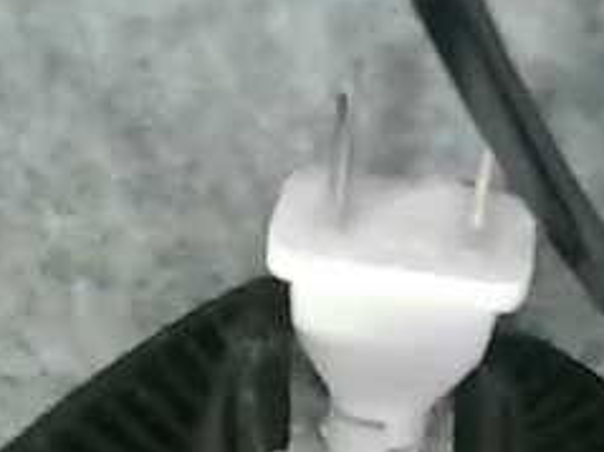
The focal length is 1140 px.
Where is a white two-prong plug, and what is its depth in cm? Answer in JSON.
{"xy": [400, 271], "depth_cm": 11.3}
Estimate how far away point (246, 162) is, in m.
0.134
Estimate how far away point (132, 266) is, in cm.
14.1
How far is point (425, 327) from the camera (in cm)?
11.6
